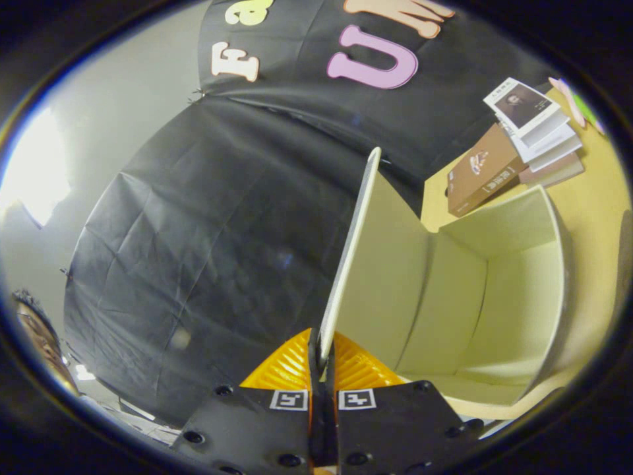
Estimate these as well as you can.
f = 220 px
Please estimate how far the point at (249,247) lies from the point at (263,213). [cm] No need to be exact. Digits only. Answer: 15
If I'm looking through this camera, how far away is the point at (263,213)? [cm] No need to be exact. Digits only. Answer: 75
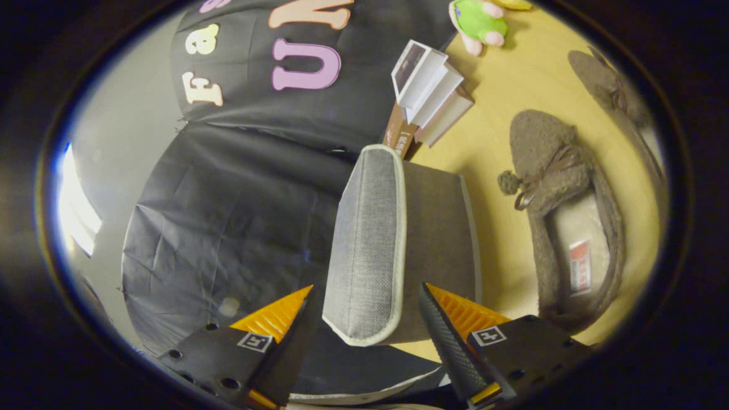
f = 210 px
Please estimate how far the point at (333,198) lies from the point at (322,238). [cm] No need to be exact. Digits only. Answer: 23
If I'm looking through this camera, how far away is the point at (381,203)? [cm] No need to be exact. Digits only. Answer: 22
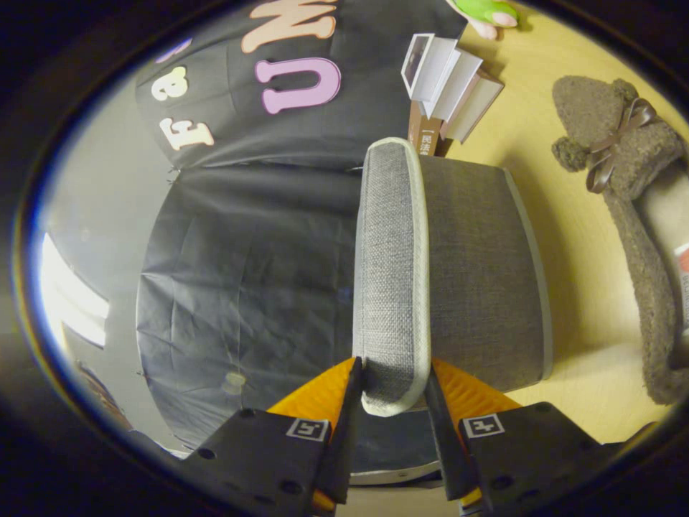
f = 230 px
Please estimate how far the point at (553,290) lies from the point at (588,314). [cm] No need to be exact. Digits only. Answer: 5
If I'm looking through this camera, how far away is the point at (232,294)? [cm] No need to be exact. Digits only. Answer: 84
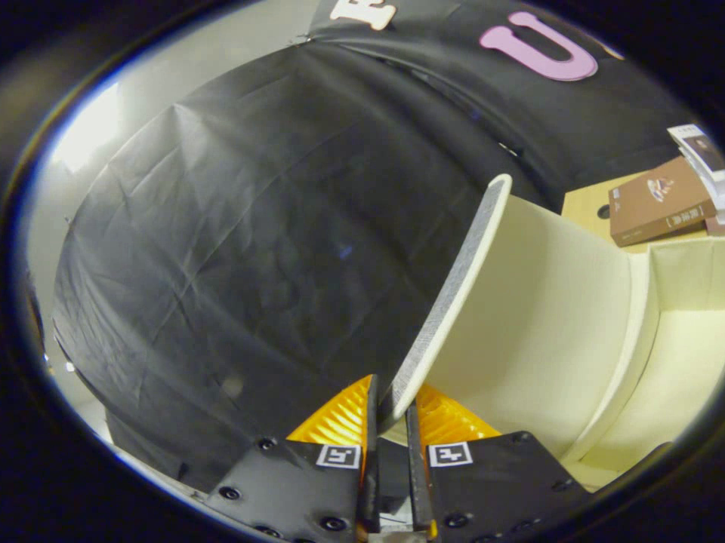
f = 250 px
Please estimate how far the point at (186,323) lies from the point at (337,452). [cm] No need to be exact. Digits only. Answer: 55
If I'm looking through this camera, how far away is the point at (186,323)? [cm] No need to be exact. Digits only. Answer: 45
